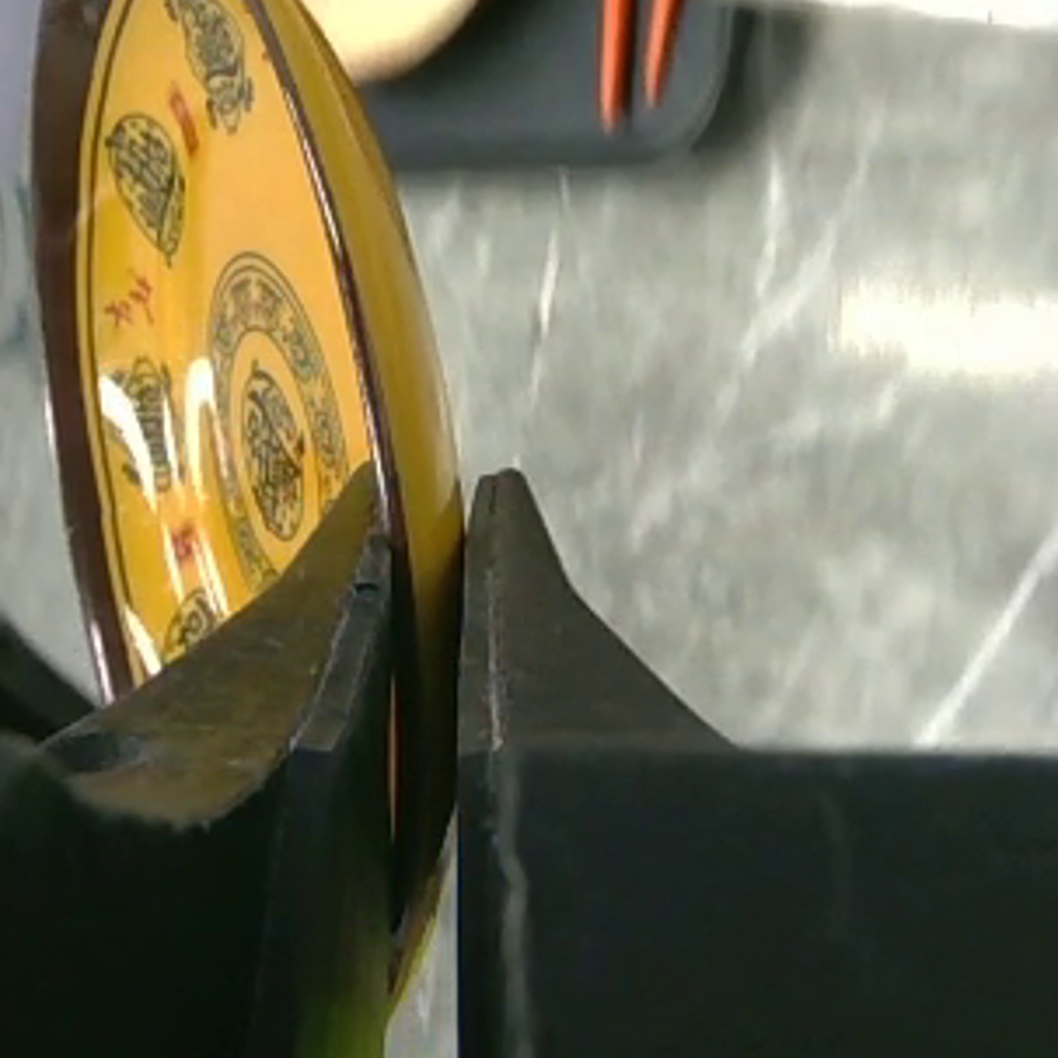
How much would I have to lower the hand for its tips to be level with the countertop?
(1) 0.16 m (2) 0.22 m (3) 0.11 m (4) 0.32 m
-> 2
